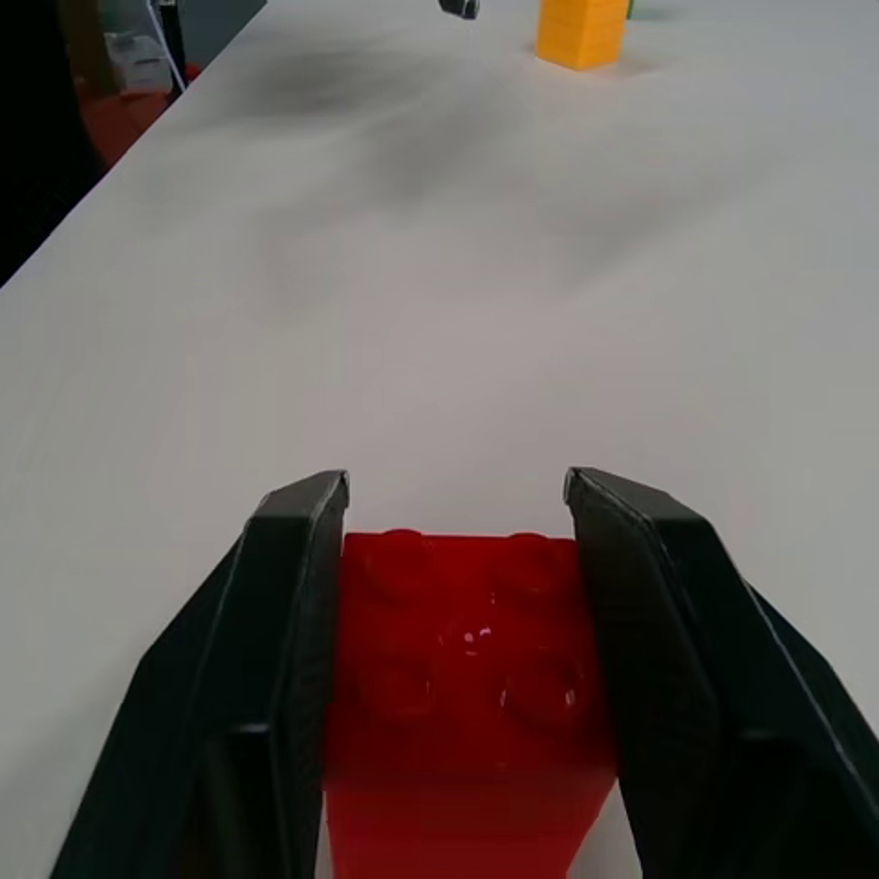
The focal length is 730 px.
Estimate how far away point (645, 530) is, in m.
0.071
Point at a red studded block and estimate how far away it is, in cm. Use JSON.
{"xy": [471, 764], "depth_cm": 7.3}
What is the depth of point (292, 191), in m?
0.247
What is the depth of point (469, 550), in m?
0.091
